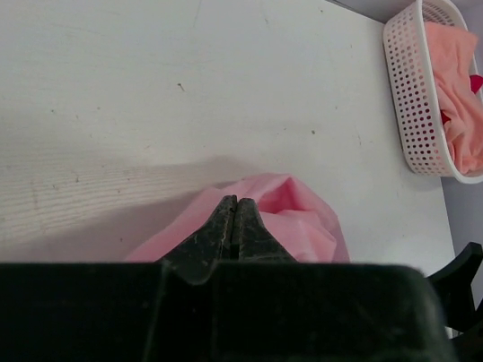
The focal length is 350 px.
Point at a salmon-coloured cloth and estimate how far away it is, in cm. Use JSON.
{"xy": [472, 136], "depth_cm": 64.8}
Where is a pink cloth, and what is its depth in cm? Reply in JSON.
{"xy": [297, 217], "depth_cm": 30.1}
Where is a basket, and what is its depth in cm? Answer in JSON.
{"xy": [423, 138], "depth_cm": 59.7}
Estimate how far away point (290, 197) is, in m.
0.332
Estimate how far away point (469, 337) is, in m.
0.270
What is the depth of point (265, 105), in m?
0.442
